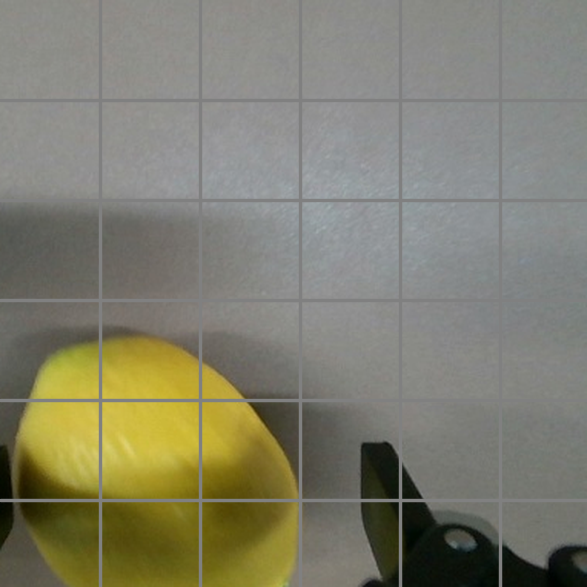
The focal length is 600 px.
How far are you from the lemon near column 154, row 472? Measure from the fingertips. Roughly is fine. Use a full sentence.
The Euclidean distance from the gripper fingertips to the lemon near column 154, row 472 is 36 mm.
